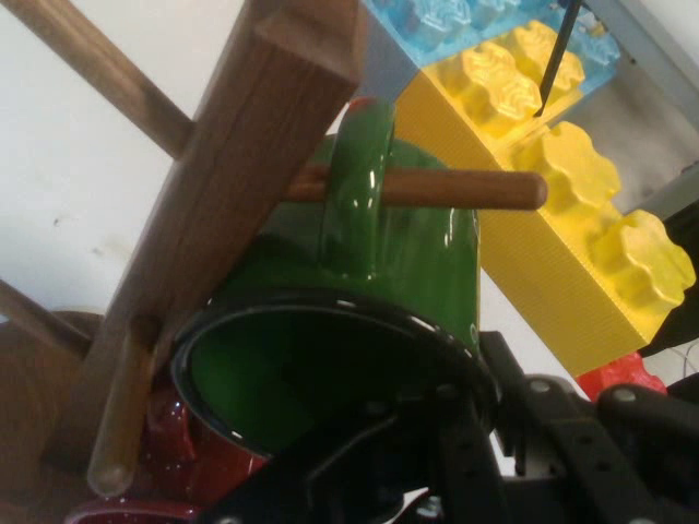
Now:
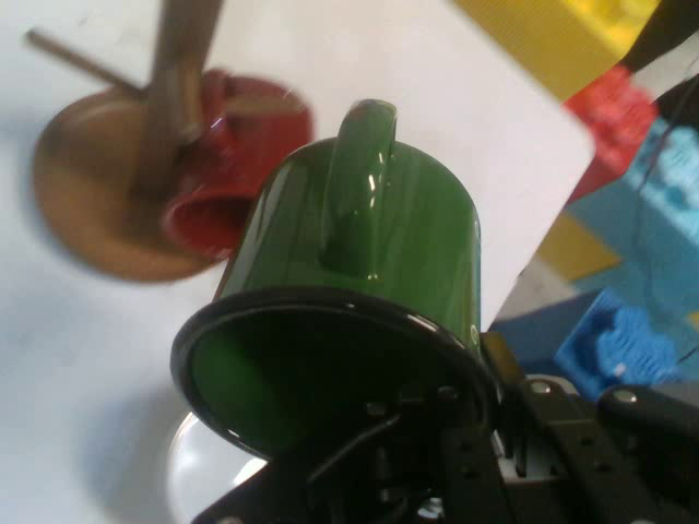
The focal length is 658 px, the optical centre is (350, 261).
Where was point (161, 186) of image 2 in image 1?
[88, 455]
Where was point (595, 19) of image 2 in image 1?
[621, 299]
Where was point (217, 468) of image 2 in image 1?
out of view
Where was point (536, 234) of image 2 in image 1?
out of view
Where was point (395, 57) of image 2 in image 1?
hidden
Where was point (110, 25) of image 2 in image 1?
[92, 231]
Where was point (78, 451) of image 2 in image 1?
out of view
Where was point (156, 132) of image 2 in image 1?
[94, 399]
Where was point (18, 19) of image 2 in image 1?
out of view
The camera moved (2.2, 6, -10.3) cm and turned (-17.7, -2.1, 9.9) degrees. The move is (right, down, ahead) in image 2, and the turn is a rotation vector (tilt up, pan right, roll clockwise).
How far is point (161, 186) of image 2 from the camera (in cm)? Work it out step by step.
In image 1: (88, 455)
Lens distortion: small
With the camera's turn undone = (88, 455) rotated by (17.7, 2.1, -9.9) degrees = (146, 283)
Parallax in y = 283 − 186 = 97 px
Pixels from centre = 283 − 261 = 22 px
Depth = (focal length × move down − pixels from centre × move ahead) ÷ parallax = (658 × 6 − 22 × (-10.3)) ÷ 97 = (3948 − (-226.6)) ÷ 97 = 4174.6 ÷ 97 = 43.0 cm
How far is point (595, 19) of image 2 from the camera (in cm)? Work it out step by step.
In image 1: (621, 299)
Lens distortion: small
With the camera's turn undone = (621, 299) rotated by (17.7, 2.1, -9.9) degrees = (646, 39)
Parallax in x = 646 − 595 = 51 px
Pixels from centre = 646 − 350 = 296 px
Depth = (focal length × move right − pixels from centre × move ahead) ÷ parallax = (658 × 2.2 − 296 × (-10.3)) ÷ 51 = (1447.6 − (-3048.8)) ÷ 51 = 4496.4 ÷ 51 = 88.2 cm
